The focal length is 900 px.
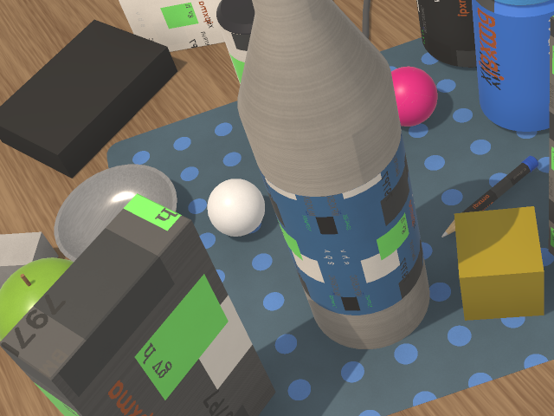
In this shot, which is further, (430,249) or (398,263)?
(430,249)

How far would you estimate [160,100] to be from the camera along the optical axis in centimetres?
73.8

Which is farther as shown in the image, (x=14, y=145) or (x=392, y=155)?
(x=14, y=145)

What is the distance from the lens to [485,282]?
0.514 metres

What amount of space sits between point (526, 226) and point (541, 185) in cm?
8.4

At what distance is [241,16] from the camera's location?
565 millimetres

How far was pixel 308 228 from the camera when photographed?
1.515 feet

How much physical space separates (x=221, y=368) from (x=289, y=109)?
15.8cm

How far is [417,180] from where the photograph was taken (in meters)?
0.624

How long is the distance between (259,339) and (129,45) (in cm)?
30.0

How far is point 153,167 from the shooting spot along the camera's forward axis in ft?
2.267

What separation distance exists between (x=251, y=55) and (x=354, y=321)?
18.9 cm

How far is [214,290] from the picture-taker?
17.77 inches

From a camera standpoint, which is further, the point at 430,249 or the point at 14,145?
the point at 14,145

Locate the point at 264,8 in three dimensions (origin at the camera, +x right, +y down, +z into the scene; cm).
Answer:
(-0.5, -8.4, 38.0)

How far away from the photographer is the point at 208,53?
762 mm

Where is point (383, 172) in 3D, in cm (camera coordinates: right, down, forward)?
(5.2, -1.8, 44.0)

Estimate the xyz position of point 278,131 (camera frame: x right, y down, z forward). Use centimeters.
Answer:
(0.1, -3.5, 41.1)

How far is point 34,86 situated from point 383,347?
37.7 cm

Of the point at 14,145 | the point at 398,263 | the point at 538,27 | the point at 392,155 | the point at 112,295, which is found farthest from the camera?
the point at 14,145

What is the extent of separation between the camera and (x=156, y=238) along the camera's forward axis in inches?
16.21

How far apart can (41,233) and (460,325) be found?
11.69 inches

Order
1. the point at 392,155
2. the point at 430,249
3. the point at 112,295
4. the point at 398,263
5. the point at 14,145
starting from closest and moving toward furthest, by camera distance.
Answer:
the point at 112,295 → the point at 392,155 → the point at 398,263 → the point at 430,249 → the point at 14,145
